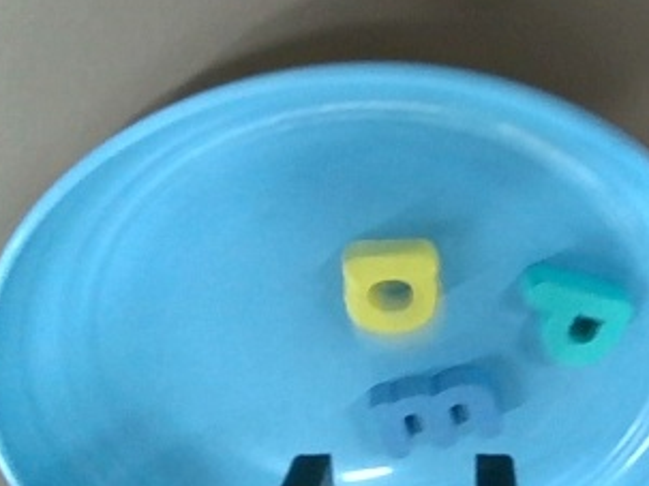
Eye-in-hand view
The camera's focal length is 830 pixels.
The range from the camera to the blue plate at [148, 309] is 22.6 cm.
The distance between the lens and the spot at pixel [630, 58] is 18.8 cm.
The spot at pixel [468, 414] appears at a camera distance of 24.3 cm.
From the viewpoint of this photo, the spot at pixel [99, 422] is 24.1 cm away.
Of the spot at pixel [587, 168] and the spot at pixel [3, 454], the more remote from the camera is the spot at pixel [3, 454].
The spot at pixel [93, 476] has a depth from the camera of 24.7 cm.
